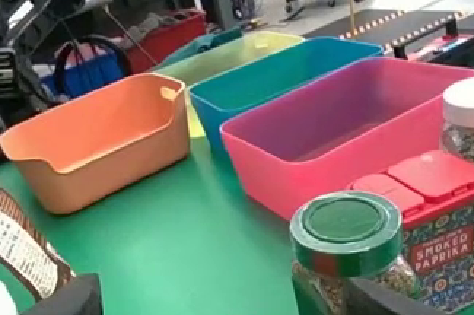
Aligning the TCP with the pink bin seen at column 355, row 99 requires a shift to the right.
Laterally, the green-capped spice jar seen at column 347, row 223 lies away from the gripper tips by 5.8 cm to the right.
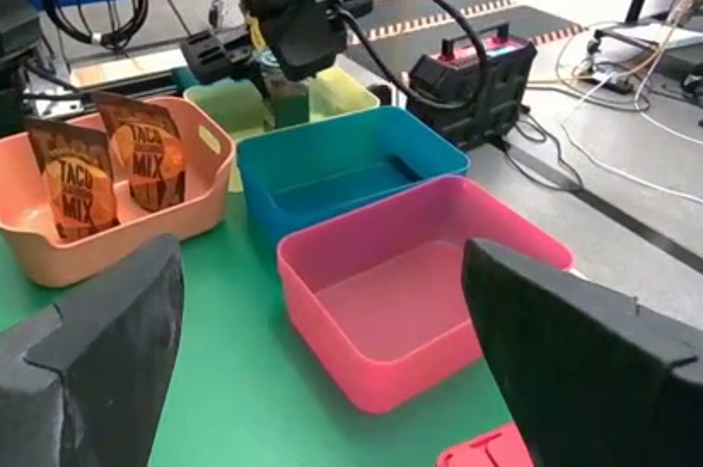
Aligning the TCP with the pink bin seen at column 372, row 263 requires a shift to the right.
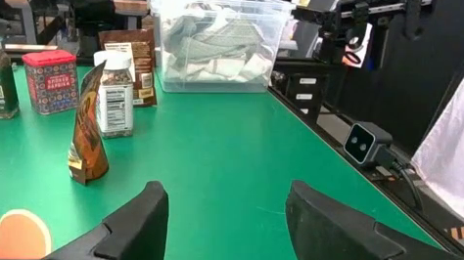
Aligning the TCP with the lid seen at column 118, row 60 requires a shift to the left.
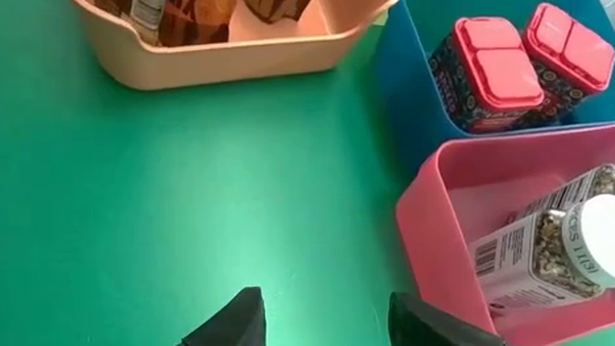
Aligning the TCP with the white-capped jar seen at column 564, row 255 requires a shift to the right.
